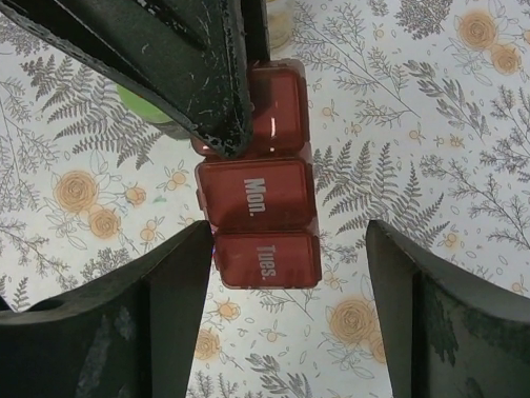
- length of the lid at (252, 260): 3.8 cm
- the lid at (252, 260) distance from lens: 15.3 cm
